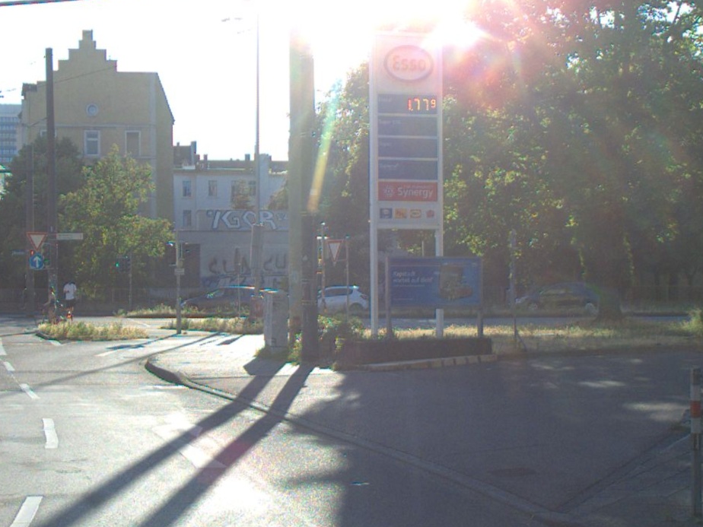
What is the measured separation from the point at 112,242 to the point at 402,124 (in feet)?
158

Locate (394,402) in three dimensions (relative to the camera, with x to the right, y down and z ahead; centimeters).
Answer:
(57, 178, 1651)

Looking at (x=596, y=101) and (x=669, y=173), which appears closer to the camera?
(x=596, y=101)

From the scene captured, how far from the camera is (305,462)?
11.7 m

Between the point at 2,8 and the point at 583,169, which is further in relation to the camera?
the point at 583,169

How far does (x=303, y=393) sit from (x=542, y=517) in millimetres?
10071

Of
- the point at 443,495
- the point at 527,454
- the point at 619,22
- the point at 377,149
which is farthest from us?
the point at 619,22

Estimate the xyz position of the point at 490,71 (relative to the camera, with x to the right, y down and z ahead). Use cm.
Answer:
(366, -484, 3281)

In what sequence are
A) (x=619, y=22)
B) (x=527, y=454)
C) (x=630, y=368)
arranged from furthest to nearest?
(x=619, y=22)
(x=630, y=368)
(x=527, y=454)

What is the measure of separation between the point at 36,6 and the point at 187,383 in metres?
7.45

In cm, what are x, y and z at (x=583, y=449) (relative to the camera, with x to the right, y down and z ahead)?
(221, 170, 1188)

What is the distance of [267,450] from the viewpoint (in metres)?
12.6

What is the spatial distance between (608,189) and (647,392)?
17268 millimetres

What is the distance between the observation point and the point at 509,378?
19.1 metres

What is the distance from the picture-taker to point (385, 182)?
97.4 ft

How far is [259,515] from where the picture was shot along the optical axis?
8.85 meters

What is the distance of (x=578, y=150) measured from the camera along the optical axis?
39.2 m

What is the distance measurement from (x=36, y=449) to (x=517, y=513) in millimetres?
5655

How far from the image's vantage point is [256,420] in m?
15.8

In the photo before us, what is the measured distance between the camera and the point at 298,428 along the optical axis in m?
15.3

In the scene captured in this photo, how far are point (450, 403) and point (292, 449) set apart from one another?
3918 mm

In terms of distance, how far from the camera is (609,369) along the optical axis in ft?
67.8
